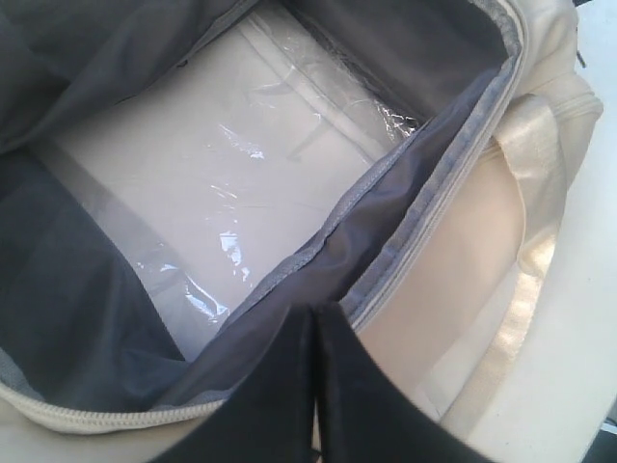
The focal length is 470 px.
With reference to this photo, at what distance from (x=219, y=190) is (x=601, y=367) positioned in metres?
0.302

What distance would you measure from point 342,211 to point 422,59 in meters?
0.171

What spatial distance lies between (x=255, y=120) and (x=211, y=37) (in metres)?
0.068

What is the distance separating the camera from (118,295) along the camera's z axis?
20.6 centimetres

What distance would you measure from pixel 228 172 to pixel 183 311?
0.332 ft

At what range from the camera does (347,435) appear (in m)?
0.065

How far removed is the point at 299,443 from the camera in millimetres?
62

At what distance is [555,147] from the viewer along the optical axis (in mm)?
274

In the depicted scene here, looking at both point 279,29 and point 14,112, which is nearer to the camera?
point 14,112

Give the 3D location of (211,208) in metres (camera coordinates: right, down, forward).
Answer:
(-0.065, -0.001, 0.324)

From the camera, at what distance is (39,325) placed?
19.0 cm

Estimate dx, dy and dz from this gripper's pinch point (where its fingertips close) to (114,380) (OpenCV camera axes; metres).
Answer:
(-0.072, 0.030, 0.054)

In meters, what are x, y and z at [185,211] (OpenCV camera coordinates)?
(-0.082, 0.001, 0.320)

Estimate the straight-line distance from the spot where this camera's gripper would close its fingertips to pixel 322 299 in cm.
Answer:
8.0

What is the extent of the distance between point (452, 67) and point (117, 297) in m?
0.264

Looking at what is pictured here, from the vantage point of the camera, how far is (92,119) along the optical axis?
1.079 feet

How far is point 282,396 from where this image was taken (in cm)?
7.6

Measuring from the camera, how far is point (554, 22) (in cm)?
27.3

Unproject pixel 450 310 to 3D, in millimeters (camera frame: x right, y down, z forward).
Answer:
(91, 63, 301)

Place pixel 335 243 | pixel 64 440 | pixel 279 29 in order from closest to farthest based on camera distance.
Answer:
pixel 64 440
pixel 335 243
pixel 279 29

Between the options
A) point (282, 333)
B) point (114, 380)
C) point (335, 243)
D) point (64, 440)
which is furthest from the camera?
point (335, 243)

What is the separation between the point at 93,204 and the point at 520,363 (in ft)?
1.017

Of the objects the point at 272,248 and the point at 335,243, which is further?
the point at 272,248

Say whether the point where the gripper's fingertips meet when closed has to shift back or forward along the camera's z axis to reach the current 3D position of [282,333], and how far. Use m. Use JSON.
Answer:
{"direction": "back", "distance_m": 0.022}

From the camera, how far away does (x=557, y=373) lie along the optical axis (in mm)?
339

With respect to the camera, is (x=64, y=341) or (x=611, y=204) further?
(x=611, y=204)

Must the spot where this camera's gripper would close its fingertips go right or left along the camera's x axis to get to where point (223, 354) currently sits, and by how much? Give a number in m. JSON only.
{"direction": "left", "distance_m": 0.034}
